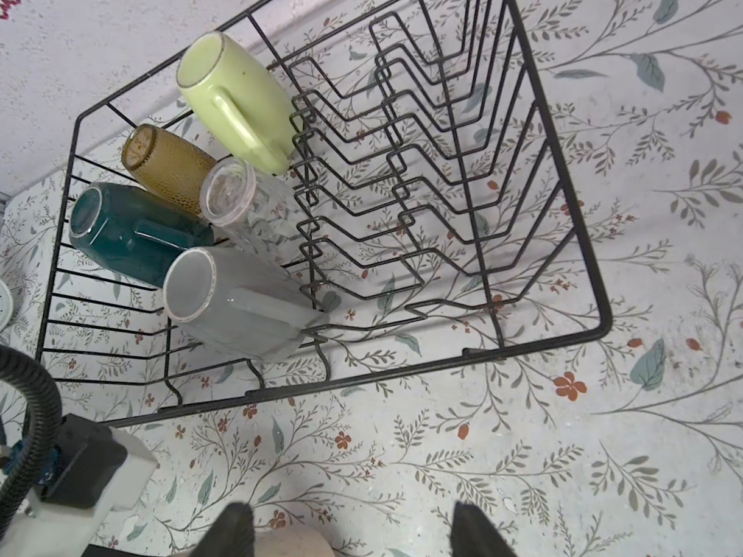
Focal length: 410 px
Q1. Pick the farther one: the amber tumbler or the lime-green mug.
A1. the amber tumbler

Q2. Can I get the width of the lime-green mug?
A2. 74 millimeters

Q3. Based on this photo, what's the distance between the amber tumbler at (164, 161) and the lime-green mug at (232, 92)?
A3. 112 millimeters

